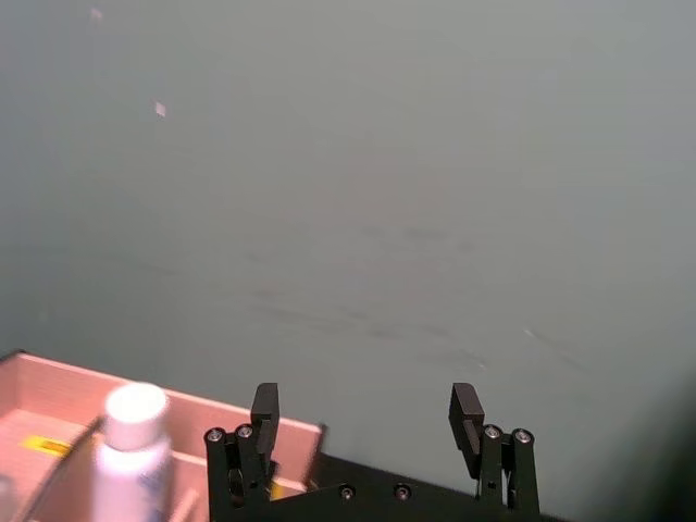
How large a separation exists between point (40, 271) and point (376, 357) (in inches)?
17.12

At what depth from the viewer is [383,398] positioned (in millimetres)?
508

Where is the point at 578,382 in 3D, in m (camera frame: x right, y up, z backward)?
(0.258, -0.134, -0.470)

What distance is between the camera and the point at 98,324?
542mm

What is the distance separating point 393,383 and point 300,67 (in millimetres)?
362

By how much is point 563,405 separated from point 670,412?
0.362 ft

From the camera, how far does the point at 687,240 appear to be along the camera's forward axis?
42.2cm

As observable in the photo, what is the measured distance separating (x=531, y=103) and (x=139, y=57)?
16.13 inches

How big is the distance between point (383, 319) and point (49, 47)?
478mm

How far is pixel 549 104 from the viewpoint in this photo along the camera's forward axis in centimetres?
41.1

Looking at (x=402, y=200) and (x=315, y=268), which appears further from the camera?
(x=315, y=268)

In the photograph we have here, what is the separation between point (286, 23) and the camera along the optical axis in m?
0.427

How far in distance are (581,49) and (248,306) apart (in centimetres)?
43.2

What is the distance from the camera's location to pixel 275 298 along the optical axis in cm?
49.9

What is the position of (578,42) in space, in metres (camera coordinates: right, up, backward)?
(0.217, 0.204, -0.396)

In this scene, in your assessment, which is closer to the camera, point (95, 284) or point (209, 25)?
point (209, 25)

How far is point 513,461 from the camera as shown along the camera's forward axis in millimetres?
132

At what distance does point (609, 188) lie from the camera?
421mm

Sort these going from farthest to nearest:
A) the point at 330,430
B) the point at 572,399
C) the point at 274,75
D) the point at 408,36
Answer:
the point at 330,430, the point at 572,399, the point at 274,75, the point at 408,36

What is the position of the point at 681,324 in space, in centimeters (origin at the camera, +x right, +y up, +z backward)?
(34.9, -6.6, -44.1)

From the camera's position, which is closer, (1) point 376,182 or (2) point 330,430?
(1) point 376,182

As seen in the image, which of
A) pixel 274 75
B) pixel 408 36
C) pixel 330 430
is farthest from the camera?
pixel 330 430

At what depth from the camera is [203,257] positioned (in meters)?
0.500
